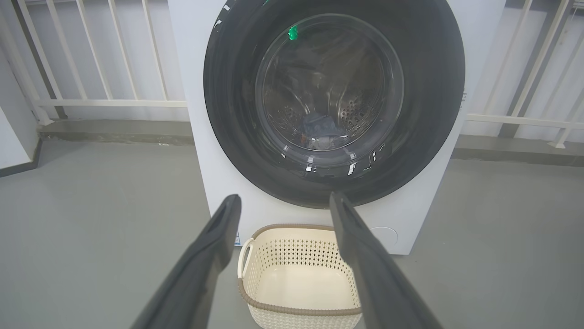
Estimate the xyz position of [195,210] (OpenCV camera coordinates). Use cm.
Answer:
(-34.3, 18.0, 79.0)

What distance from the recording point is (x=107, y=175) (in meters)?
0.97

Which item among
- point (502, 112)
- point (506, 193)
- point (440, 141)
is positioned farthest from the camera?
point (502, 112)

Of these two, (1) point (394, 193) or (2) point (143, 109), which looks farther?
(2) point (143, 109)

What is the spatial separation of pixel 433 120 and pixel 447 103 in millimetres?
36

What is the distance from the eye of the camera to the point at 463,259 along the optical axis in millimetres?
632

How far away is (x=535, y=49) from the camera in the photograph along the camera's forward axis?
1.06m

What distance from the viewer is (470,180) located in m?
1.04

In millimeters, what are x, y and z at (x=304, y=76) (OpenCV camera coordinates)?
(24, -169, 451)

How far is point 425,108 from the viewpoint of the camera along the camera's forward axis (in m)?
0.39

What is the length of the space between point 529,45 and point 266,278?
1.64 meters

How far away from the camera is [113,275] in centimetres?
56.8

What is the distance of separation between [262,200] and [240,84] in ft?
0.93

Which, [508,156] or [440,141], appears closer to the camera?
[440,141]

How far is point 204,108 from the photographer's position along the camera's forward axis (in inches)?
18.10

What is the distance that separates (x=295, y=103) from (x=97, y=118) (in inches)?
56.57

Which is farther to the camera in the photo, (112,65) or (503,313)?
(112,65)

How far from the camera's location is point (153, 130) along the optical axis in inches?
47.11

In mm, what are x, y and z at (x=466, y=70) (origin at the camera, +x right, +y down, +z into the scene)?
(319, -164, 394)

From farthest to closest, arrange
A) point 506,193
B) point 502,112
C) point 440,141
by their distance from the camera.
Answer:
1. point 502,112
2. point 506,193
3. point 440,141

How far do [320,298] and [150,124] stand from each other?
1.26 metres

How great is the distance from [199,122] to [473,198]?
1077 millimetres

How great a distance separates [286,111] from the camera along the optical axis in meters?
0.49
